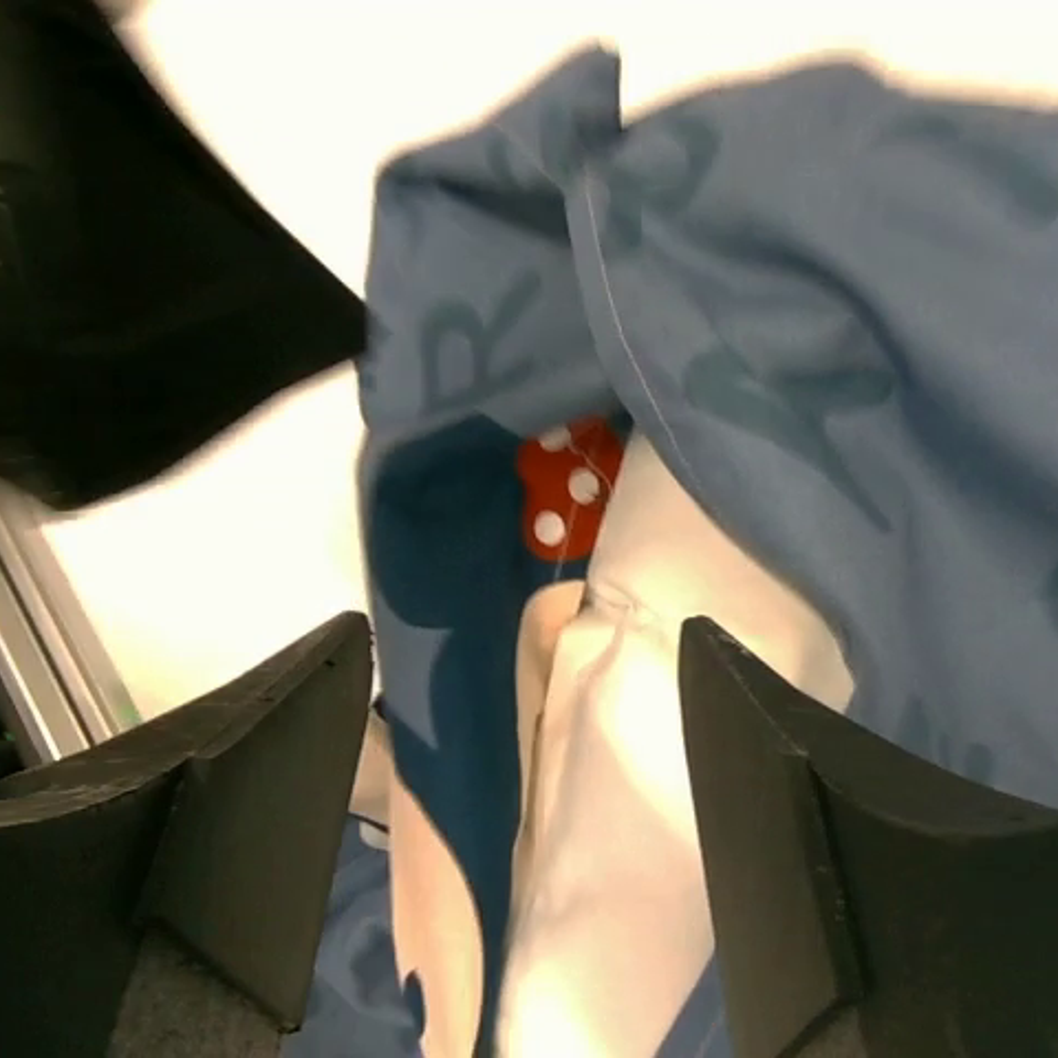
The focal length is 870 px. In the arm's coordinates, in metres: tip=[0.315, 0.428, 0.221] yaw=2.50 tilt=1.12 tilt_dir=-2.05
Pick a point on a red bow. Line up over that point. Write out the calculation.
Red bow: pixel (571, 490)
Spot straight below the gripper: (634, 667)
Error right in the image ≈ -0.020 m
Error up in the image ≈ 0.054 m
Image right, in the arm's axes = (cos(yaw), sin(yaw)) = (cos(2.50), sin(2.50)) = (-0.801, 0.598)
Image up, in the arm's axes = (-sin(yaw), cos(yaw)) = (-0.598, -0.801)
Move = error right × image right + error up × image up = -0.020 × (-0.801, 0.598) + 0.054 × (-0.598, -0.801) = (-0.016, -0.055) m
New position = tip + move = (0.315, 0.428) + (-0.016, -0.055) = (0.299, 0.373) m
Distance to move = √((-0.016)² + (-0.055)²) = 0.057 m
Lined up before moving (within 0.02 m)? 0.057 ≥ 0.02, so no
